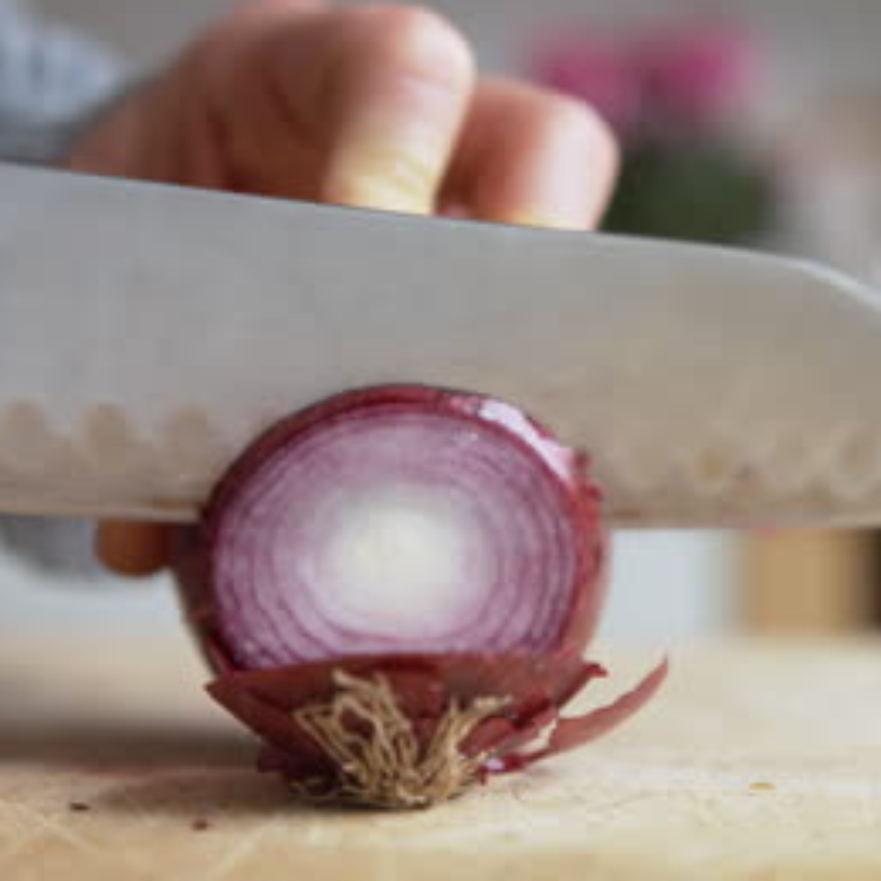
Need depth of the red onion seen at <401, 594> from the camera.
39.9 cm
The red onion seen at <401, 594> less wide than 5 cm?
No
